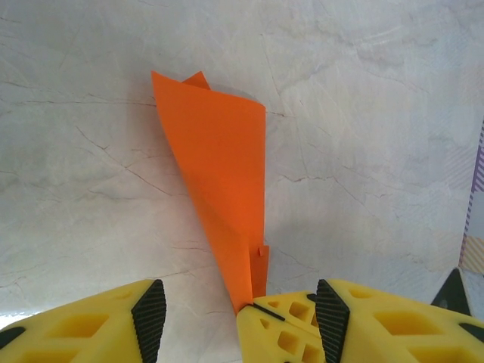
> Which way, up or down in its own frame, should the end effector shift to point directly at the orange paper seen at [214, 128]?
up
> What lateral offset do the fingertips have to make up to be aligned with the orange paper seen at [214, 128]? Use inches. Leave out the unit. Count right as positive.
-0.6
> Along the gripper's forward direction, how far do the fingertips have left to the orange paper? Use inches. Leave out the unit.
4.3
